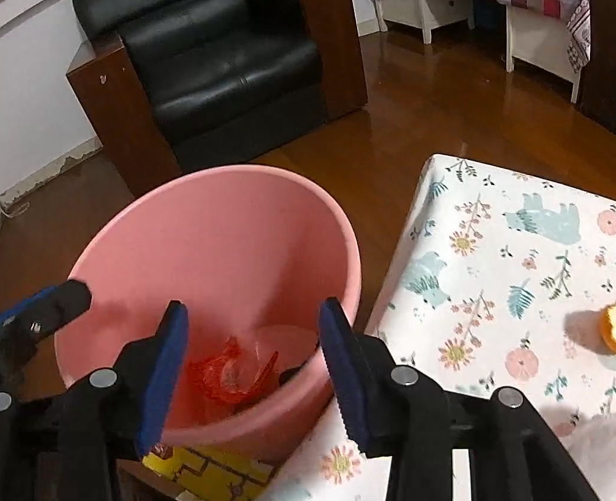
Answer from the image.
how far is it the floral tabletop seen at 496,242 to the red crinkled wrapper seen at 227,375
(Unit: inches)
11.8
Please verify whether the lens is less than 30 inches from the red crinkled wrapper seen at 227,375.
Yes
How far away does the floral tabletop seen at 496,242 sit from the point where this was shot? (Unit: inches)
9.5
depth from camera for the spot at pixel 49,316
(Unit: inches)
5.2
From the camera, how far is the spot at pixel 533,4? (Unit: inches)
37.5
Estimate depth: the spot at pixel 442,315. (Unit: inches)
8.5
